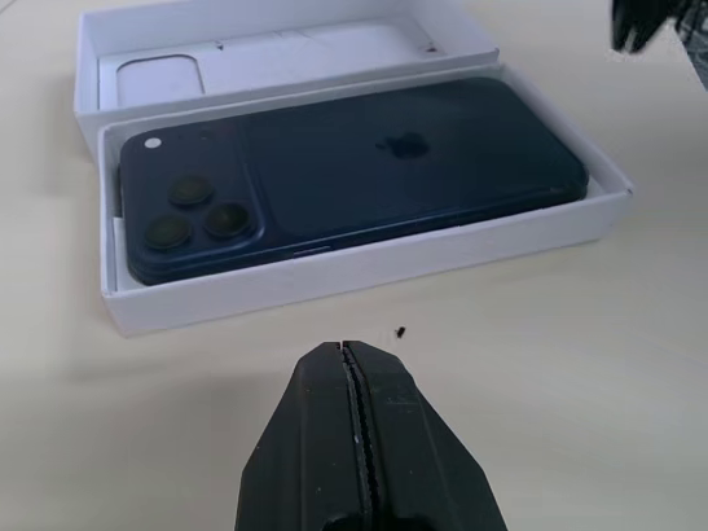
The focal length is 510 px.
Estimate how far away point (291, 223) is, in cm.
16.3
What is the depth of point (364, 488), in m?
0.06
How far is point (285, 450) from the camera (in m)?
0.07
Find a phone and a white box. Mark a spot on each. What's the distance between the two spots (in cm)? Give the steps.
Phone: pixel (223, 194), depth ~ 17.2 cm
White box: pixel (140, 305), depth ~ 14.9 cm
Difference in the image plane ~ 4.3 cm
Depth difference = 17.2 - 14.9 = 2.3 cm
Total distance = sqrt(difference in the image plane**2 + depth difference**2) = sqrt(4.3**2 + 2.3**2) = 4.9 cm
